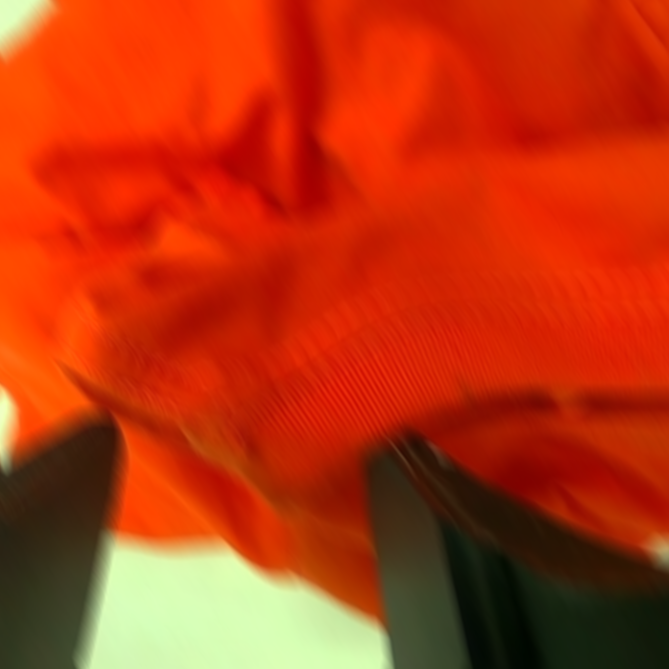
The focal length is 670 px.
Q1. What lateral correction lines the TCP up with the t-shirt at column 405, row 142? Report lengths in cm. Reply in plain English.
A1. Approximately 4.0 cm right.

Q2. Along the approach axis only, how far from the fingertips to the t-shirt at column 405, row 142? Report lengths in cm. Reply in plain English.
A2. Roughly 6.2 cm.

